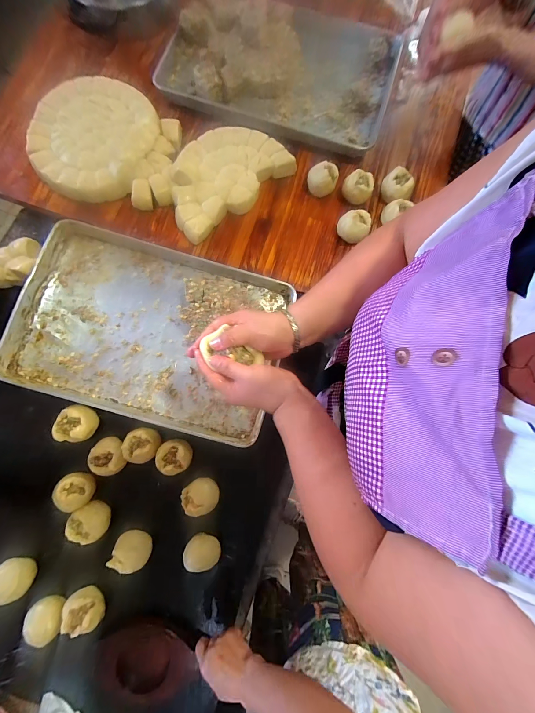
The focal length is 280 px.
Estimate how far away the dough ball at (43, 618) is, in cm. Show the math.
Endpoints: (49, 595), (39, 648)
Actual span ≈ 10.6 cm
Span in the image = sqrt((49 - 39)^2 + (648 - 595)^2) = 54 px
Depth = focal length * actual span / span in the image = 280 * 10.6 / 54 = 55.0 cm
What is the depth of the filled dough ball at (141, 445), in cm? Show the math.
Endpoints: (121, 445), (160, 445)
Actual span ≈ 8.5 cm
Span in the image = 160 - 121 = 39 px
Depth = focal length * actual span / span in the image = 280 * 8.5 / 39 = 61.0 cm
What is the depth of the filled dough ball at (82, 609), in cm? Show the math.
Endpoints: (83, 587), (83, 635)
Actual span ≈ 9.7 cm
Span in the image = 635 - 587 = 48 px
Depth = focal length * actual span / span in the image = 280 * 9.7 / 48 = 56.6 cm
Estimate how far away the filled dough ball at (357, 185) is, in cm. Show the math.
Endpoints: (358, 168), (358, 206)
Actual span ≈ 9.6 cm
Span in the image = 206 - 168 = 38 px
Depth = focal length * actual span / span in the image = 280 * 9.6 / 38 = 70.7 cm
